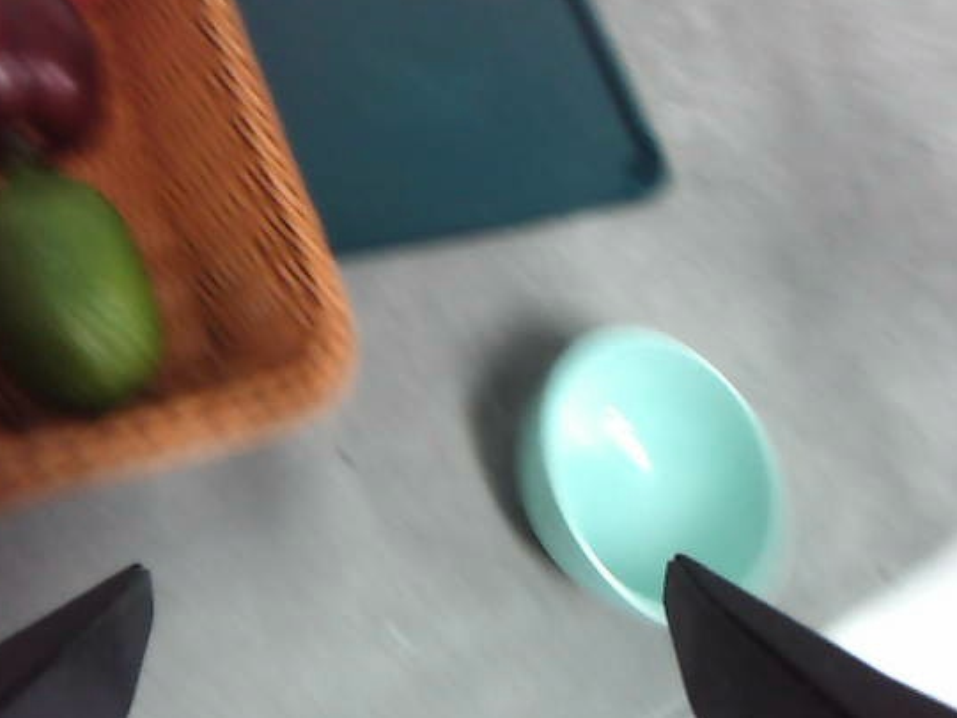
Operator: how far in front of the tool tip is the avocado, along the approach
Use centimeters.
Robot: ~13.6 centimetres
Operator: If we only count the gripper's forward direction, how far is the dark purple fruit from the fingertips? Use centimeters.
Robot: ~17.5 centimetres
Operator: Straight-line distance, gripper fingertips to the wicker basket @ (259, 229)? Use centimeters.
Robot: ~20.5 centimetres
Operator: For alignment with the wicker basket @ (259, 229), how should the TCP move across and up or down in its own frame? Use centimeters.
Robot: left: 5.8 centimetres, up: 2.2 centimetres
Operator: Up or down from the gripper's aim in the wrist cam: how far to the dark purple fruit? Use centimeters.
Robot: up: 7.3 centimetres
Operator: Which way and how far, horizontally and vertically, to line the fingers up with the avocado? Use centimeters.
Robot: left: 10.5 centimetres, up: 1.4 centimetres
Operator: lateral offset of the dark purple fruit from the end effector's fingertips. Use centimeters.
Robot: left: 13.4 centimetres
